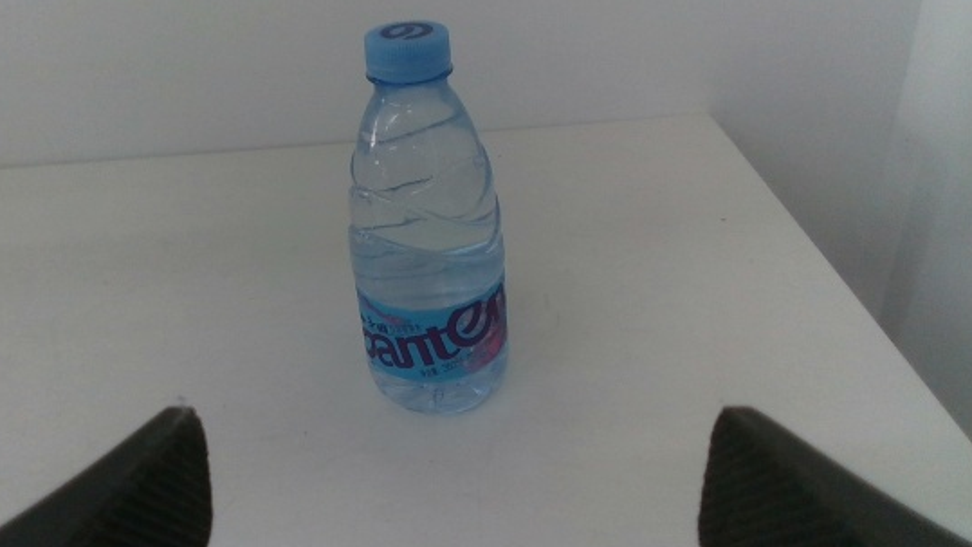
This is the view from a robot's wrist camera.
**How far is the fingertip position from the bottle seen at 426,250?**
20.4 centimetres.

